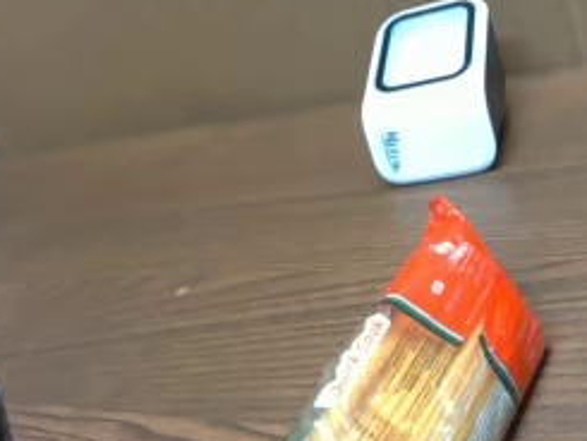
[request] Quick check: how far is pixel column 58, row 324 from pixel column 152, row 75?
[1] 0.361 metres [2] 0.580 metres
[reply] [1] 0.361 metres
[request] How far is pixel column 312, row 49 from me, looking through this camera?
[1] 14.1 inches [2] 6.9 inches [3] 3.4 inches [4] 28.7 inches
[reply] [4] 28.7 inches
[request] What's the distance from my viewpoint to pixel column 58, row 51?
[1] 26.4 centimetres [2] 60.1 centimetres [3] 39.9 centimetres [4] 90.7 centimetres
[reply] [4] 90.7 centimetres
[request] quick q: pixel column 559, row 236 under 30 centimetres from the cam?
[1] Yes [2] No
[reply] [2] No
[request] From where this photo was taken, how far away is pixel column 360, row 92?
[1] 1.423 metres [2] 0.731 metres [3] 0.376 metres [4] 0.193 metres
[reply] [2] 0.731 metres
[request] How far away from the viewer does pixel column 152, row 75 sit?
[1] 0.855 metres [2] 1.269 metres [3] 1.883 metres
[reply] [1] 0.855 metres
